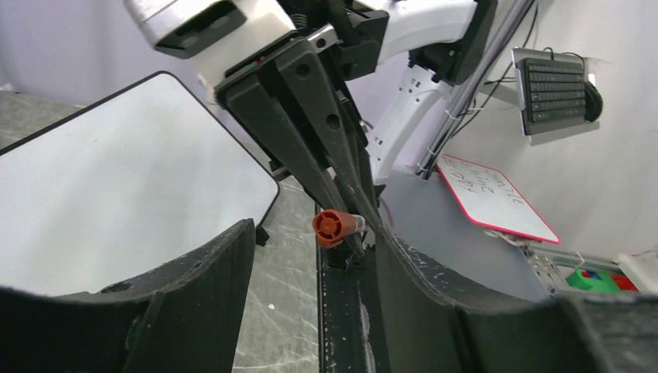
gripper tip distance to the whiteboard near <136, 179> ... 39.5 cm
